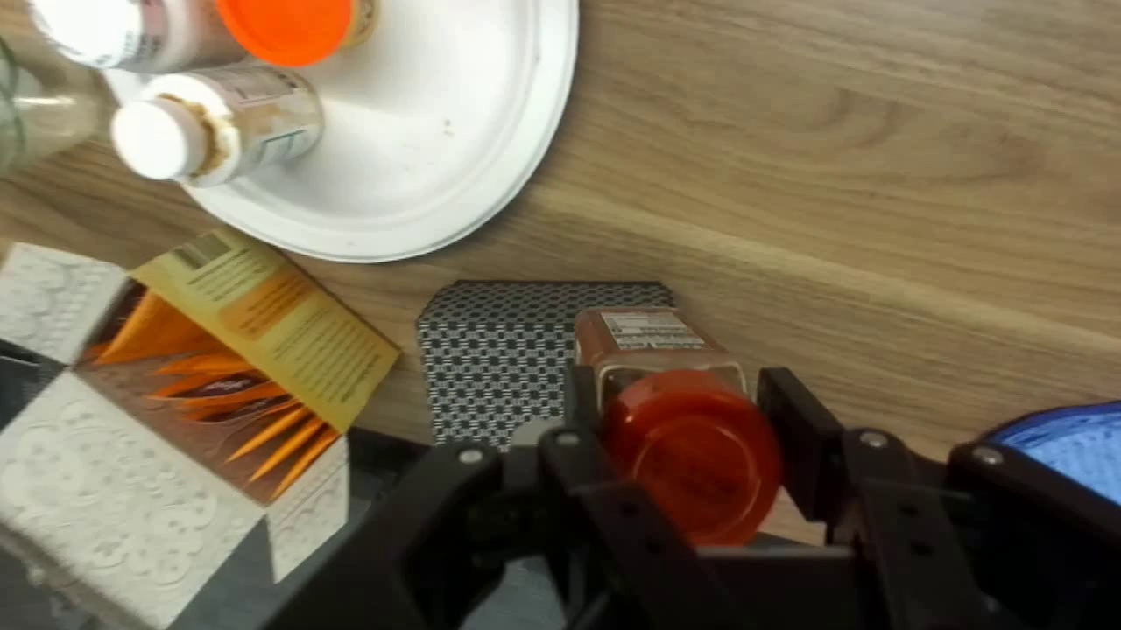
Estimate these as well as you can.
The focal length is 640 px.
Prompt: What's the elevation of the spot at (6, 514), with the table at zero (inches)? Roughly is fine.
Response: 5 inches

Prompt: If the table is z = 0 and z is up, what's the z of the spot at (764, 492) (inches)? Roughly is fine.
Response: 8 inches

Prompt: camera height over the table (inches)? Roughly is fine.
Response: 12 inches

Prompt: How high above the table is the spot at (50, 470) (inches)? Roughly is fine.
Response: 4 inches

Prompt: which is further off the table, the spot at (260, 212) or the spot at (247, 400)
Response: the spot at (247, 400)

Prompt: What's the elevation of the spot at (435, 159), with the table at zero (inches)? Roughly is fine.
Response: 0 inches

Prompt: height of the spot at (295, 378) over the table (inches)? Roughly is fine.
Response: 3 inches

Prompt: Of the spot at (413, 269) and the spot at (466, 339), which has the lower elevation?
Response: the spot at (413, 269)

